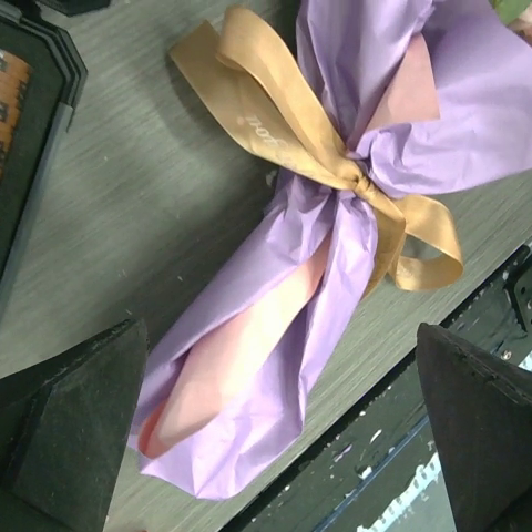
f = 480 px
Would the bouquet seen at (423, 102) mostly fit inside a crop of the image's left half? no
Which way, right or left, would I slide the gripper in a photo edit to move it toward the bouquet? right
